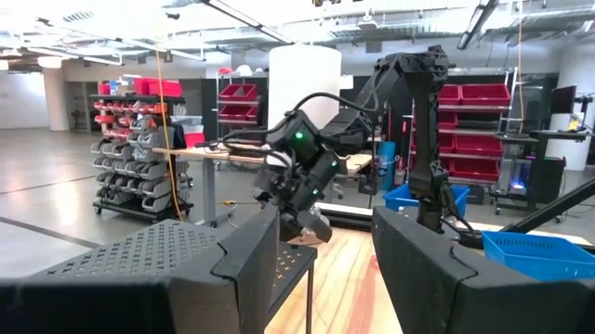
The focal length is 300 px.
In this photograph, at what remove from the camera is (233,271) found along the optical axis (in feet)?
0.203

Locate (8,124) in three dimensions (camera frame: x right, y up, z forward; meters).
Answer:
(-5.061, 0.780, 5.181)

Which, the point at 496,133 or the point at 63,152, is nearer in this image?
the point at 496,133

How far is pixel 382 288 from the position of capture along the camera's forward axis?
0.501 m

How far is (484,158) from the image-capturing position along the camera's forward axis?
11.696 feet

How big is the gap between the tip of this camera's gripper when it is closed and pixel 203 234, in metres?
0.294

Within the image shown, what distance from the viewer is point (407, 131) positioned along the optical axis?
394.9 cm

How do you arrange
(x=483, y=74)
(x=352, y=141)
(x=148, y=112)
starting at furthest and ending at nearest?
(x=483, y=74), (x=148, y=112), (x=352, y=141)

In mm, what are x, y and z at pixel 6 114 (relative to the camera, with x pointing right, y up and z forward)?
(-5049, 946, 5122)

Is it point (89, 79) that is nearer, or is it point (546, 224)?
point (546, 224)

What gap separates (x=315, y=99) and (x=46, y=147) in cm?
642.4

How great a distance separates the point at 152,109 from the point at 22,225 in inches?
64.04

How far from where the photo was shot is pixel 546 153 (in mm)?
3449

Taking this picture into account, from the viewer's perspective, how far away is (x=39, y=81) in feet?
17.162

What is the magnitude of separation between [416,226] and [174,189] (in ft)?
9.568

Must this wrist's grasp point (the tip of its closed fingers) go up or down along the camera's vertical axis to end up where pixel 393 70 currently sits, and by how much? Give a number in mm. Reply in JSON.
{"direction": "up", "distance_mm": 206}

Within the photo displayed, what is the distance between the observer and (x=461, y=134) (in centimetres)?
364.9

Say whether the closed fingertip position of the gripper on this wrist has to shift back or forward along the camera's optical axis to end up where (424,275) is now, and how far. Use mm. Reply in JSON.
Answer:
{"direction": "back", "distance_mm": 39}

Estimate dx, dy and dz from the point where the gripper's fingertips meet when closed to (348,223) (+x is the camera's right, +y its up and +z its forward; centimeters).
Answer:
(11.1, -11.6, 65.0)

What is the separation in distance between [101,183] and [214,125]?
2.337m

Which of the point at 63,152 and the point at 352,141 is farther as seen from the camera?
the point at 63,152

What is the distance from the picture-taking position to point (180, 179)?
317.2cm

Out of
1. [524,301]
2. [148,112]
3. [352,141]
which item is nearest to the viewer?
[524,301]

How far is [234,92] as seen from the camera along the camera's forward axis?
4.970m

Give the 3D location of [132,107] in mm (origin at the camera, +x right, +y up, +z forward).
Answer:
(-1521, 568, 2714)

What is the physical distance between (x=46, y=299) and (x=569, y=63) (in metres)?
5.562

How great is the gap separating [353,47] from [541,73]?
2.654 metres
